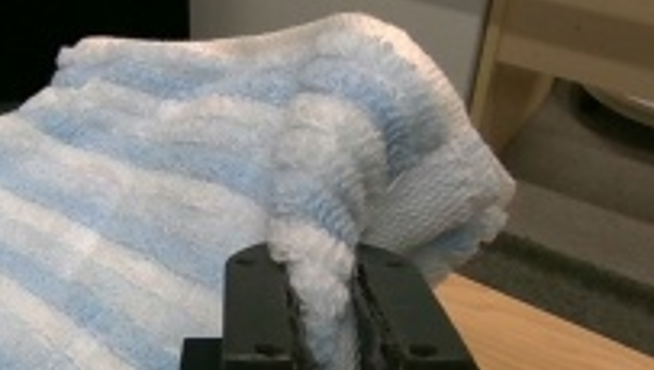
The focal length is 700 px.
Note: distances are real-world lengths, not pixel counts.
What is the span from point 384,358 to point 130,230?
0.267 feet

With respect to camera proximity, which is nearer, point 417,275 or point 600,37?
point 417,275

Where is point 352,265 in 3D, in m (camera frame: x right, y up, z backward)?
(0.003, -0.012, -0.099)

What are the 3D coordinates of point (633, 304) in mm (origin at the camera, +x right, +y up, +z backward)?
(574, -229, -1371)

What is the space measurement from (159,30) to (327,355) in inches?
57.97

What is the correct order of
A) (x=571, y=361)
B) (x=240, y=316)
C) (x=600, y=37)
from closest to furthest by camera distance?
(x=240, y=316) < (x=571, y=361) < (x=600, y=37)

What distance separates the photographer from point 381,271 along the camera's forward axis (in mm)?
96

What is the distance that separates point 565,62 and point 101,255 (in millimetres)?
1347

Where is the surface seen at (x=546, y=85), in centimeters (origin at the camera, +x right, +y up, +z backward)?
(56.0, 25.2, -191.6)

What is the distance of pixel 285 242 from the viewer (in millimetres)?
98

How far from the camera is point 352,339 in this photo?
0.297ft

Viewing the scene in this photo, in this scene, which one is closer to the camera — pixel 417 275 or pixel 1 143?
pixel 417 275

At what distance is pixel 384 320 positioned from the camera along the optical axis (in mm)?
84

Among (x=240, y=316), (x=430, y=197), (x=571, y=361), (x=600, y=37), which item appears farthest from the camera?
(x=600, y=37)

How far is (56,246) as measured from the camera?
0.147m

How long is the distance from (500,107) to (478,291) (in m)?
1.182

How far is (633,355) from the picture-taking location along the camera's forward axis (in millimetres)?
444

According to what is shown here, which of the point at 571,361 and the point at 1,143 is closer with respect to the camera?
the point at 1,143

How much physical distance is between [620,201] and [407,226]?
1.607m

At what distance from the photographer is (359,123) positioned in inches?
4.56

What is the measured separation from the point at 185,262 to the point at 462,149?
0.056m

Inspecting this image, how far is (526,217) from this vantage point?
1.549 meters

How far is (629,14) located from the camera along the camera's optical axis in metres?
1.284
